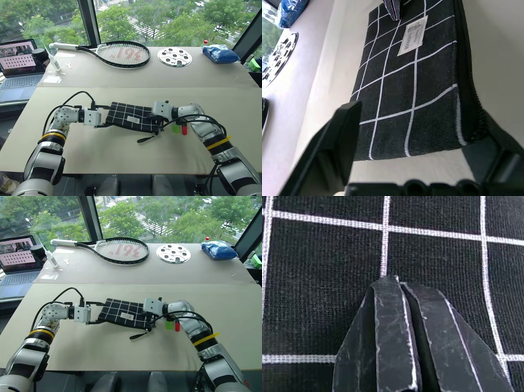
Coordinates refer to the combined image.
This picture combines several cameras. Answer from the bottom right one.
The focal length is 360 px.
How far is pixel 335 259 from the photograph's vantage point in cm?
9.8

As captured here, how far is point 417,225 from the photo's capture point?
0.111m

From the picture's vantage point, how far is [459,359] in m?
0.067

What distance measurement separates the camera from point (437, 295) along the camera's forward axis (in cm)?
8.3

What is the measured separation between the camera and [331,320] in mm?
94

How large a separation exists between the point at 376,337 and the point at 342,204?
49 millimetres

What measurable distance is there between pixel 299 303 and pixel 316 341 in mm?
10

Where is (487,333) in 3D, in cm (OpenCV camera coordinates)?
(2.8, 1.2, 11.2)

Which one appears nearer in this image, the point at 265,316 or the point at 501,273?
the point at 265,316

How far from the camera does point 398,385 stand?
0.198 ft

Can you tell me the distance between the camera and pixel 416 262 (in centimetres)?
10.8

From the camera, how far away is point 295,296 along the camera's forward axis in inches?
3.58

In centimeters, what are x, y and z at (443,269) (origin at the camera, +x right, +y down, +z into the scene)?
(1.5, -0.8, 11.2)

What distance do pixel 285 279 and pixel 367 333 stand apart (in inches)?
1.30

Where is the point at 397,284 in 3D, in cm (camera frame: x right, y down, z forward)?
(0.1, -0.2, 8.5)

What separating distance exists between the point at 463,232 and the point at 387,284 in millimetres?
45

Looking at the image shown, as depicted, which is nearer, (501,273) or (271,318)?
(271,318)

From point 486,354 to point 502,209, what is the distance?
7.4cm

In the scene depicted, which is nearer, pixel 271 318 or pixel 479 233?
pixel 271 318

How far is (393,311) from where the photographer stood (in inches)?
2.92
